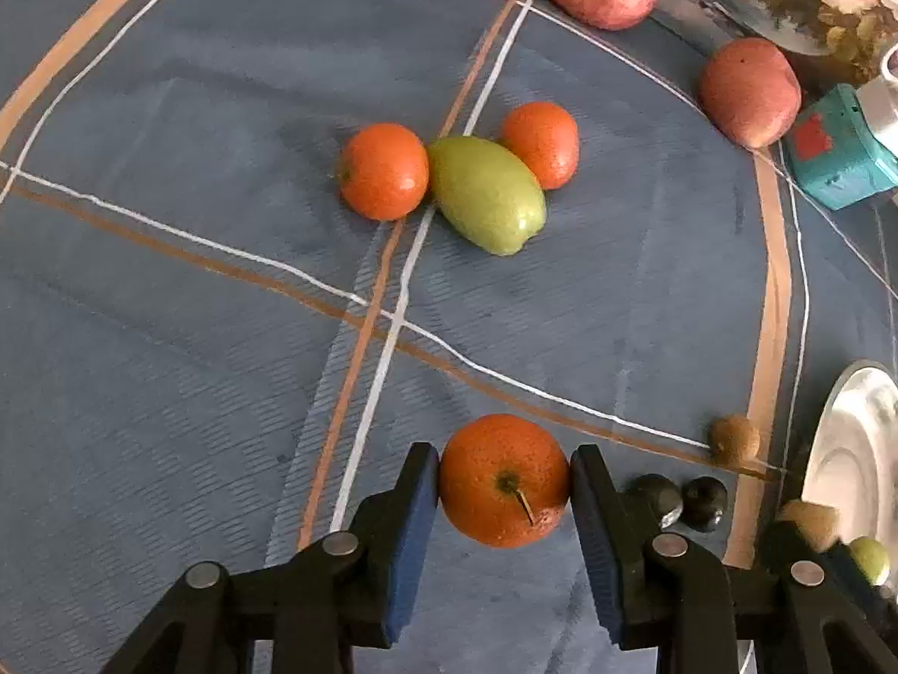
Looking at the oblong green fruit at (484, 189), how wide is it (cm)? Roughly is fine. Spell it out.

Four centimetres

Which is nearer to us in this shot, the teal box at (835, 159) or the oblong green fruit at (484, 189)?

The oblong green fruit

How far is the orange at (506, 485) from me, looking through this camera (cm)? Roughly is fine. Spell it out.

Eleven centimetres

